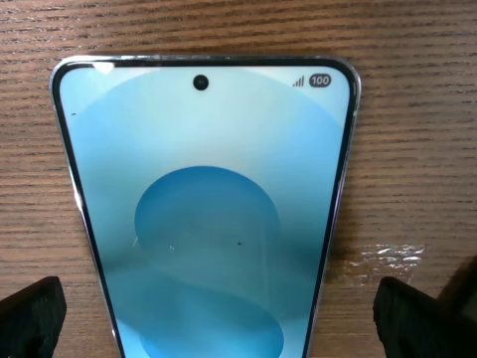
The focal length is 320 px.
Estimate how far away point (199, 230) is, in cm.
9.3
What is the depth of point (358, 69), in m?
0.079
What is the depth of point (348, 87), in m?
0.075
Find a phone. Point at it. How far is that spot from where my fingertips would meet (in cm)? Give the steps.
Where the fingertips would meet: pixel (219, 294), depth ≈ 9.5 cm
Phone: pixel (206, 137), depth ≈ 7.9 cm
Forward = object depth − fingertip depth = 7.9 − 9.5 = -1.6 cm
Right of the fingertips ≈ -0.3 cm
Down from the fingertips ≈ -4.4 cm
Total distance = √(forward² + right² + down²) = √((-1.6)² + (-0.3)² + (-4.4)²) = 4.7 cm
